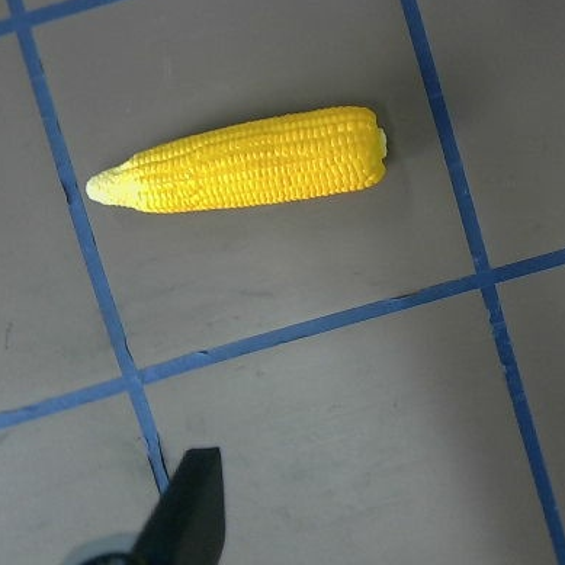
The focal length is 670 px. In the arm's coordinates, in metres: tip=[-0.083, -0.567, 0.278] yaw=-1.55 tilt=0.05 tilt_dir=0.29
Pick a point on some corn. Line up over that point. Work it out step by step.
Corn: at (318, 151)
Where the gripper would land: (396, 285)
Offset right in the image: about -0.043 m
Offset up in the image: about 0.085 m
Image right, in the arm's axes = (cos(yaw), sin(yaw)) = (cos(-1.55), sin(-1.55)) = (0.021, -1.000)
Image up, in the arm's axes = (-sin(yaw), cos(yaw)) = (1.000, 0.021)
Move = offset right * image right + offset up * image up = -0.043 * (0.021, -1.000) + 0.085 * (1.000, 0.021) = (0.084, 0.045) m
New position = tip + move = (-0.083, -0.567) + (0.084, 0.045) = (0.001, -0.522) m
Distance to move = sqrt(0.084^2 + 0.045^2) = 0.095 m
Lined up to begin with (within 0.02 m)? 0.095 >= 0.02, so no
